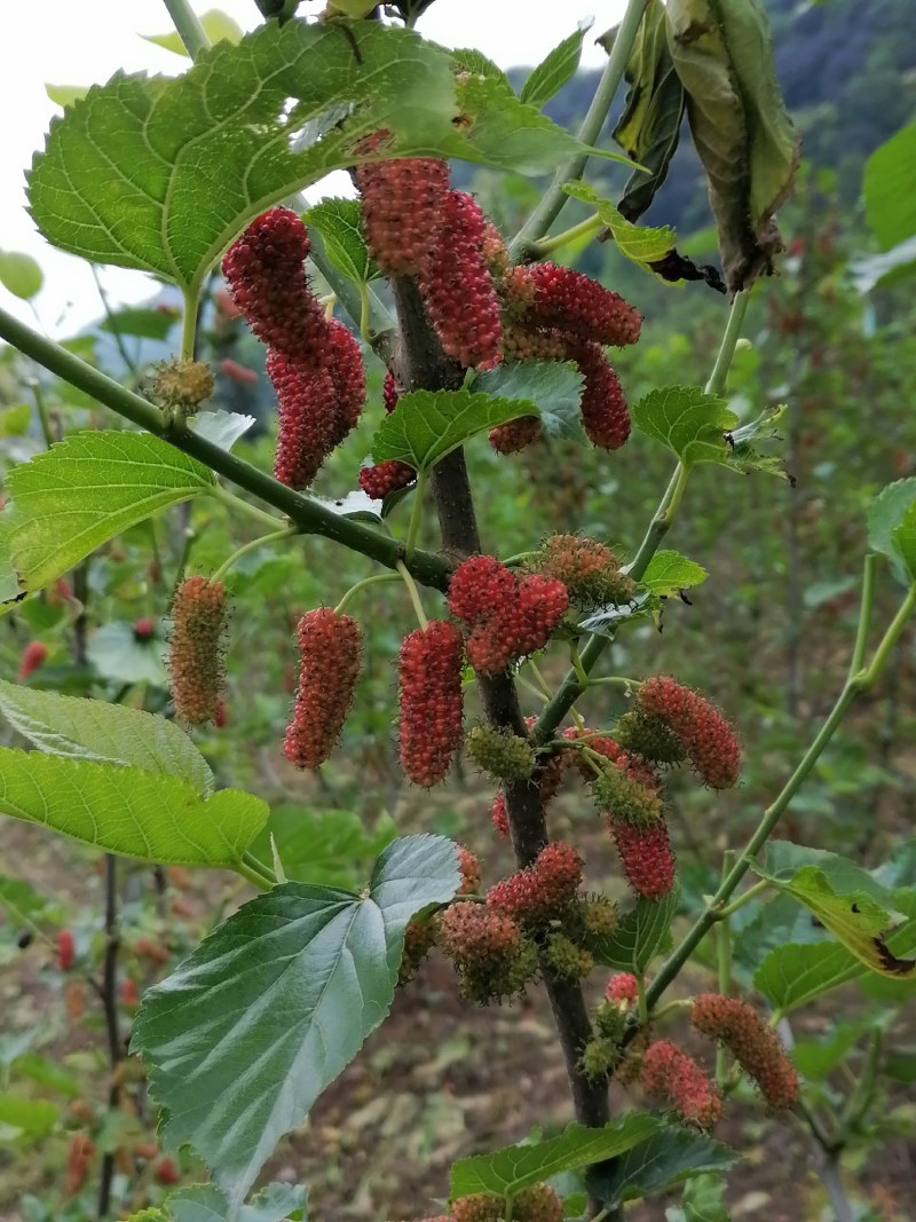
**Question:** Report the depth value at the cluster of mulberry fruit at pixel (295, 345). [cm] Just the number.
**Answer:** 26.7

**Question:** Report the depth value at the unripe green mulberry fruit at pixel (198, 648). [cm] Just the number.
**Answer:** 29.4

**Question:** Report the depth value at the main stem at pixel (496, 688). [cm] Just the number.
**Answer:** 29.6

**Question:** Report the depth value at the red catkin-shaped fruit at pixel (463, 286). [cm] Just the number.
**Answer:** 25.8

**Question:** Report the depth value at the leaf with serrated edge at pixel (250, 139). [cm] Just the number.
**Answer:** 23.5

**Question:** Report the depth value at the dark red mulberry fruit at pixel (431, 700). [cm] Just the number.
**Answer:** 27.2

